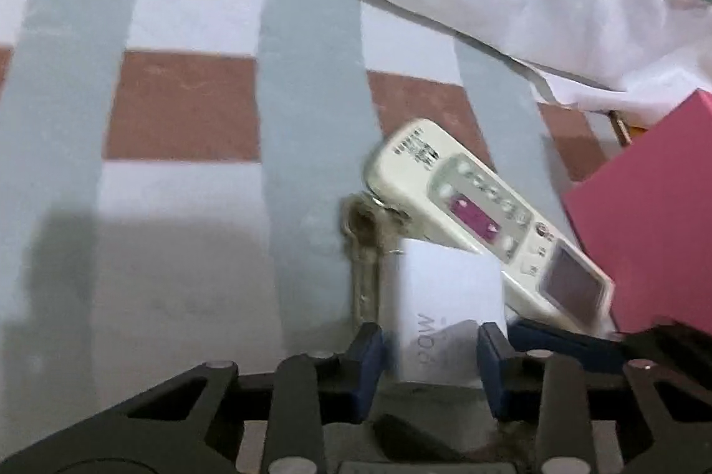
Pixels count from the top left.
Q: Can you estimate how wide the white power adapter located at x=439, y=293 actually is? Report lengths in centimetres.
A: 4.8
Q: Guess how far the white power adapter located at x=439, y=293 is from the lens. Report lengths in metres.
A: 0.171
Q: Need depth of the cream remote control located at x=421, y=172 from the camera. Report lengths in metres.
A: 0.213
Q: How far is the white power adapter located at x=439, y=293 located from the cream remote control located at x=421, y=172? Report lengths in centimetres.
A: 6.5
